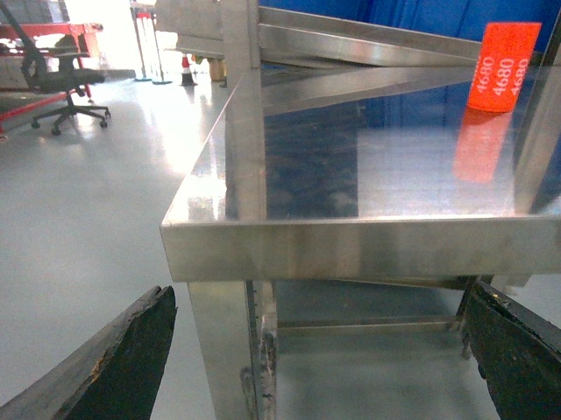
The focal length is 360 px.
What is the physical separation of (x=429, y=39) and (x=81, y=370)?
0.801 meters

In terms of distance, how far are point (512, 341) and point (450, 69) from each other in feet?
2.246

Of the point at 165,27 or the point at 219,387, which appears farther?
the point at 165,27

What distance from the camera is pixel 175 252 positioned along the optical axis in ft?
0.633

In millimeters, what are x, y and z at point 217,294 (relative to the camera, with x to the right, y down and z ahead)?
(-44, 50, 223)

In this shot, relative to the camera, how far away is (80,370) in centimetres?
6.7

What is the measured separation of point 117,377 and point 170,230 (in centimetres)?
12.2

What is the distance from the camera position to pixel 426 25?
729 mm

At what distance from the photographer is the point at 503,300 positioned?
0.283 ft

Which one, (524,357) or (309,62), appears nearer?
(524,357)

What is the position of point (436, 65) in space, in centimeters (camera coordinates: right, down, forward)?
(29.2, -29.8, 68.8)

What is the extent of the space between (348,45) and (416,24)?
0.183 metres

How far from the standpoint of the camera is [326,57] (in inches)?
26.47

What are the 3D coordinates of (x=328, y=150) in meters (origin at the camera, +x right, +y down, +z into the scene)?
(0.033, -0.053, 0.283)

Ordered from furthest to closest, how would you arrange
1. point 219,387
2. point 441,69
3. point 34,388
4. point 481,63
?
point 441,69
point 481,63
point 219,387
point 34,388

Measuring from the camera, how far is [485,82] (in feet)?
1.201

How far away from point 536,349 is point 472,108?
1.248 ft

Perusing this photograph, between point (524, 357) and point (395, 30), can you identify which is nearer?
point (524, 357)

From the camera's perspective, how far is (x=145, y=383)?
0.084 metres

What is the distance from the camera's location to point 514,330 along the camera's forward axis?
0.079 meters

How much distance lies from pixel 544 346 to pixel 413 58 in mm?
716

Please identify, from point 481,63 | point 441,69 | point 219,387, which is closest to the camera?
point 219,387

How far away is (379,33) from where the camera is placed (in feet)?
2.261
